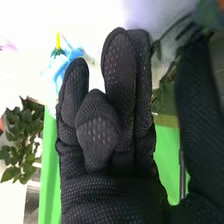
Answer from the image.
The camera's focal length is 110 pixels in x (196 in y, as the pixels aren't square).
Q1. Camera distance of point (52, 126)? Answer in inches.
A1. about 48.0 in

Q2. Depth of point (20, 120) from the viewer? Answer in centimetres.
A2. about 231.8 cm

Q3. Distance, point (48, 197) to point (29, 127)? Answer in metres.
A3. about 1.657 m

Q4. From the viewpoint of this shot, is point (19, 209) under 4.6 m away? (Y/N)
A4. Y

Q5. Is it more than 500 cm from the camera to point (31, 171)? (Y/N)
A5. N

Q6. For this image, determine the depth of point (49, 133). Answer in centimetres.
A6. about 121.1 cm

